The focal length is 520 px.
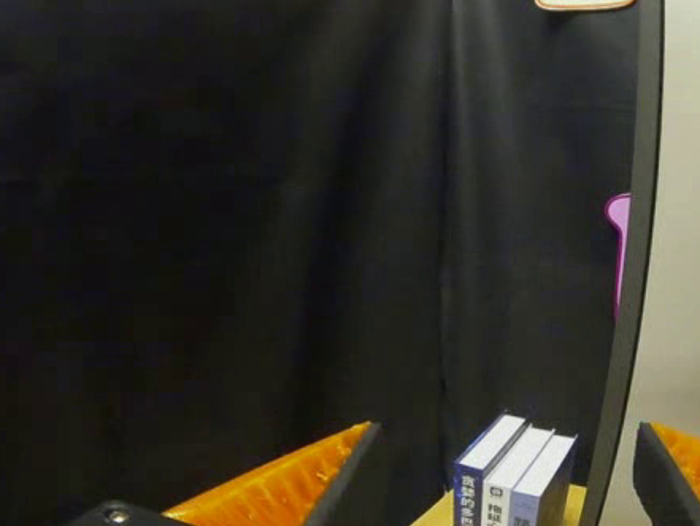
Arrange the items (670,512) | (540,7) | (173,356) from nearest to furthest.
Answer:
(670,512) < (173,356) < (540,7)

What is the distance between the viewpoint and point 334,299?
705mm

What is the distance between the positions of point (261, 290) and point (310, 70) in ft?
0.971

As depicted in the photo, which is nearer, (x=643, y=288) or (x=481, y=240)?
(x=643, y=288)

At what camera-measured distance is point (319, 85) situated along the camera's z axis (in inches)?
23.35

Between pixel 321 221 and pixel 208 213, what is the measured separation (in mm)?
170

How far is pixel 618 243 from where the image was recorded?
673 mm

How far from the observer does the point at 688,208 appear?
0.846 ft

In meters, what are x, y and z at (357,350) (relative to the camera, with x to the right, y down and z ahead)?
(0.007, 0.145, 0.744)

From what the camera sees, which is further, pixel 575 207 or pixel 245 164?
pixel 575 207

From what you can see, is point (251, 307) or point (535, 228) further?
point (535, 228)

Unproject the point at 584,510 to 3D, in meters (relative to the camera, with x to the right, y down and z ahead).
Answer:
(0.175, 0.247, 0.351)

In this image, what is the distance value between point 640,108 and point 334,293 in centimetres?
50.8

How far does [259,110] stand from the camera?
53.3cm

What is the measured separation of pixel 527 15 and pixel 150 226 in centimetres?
67.5

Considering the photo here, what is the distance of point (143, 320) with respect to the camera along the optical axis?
0.476 meters

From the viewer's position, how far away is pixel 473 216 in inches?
32.21

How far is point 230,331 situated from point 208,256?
0.099 meters

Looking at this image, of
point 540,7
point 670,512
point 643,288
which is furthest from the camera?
point 540,7

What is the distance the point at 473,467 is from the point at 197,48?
0.561 m

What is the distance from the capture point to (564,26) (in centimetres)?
66.4

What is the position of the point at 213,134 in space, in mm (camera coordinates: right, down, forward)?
(-146, -141, 496)

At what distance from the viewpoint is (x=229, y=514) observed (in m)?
0.103
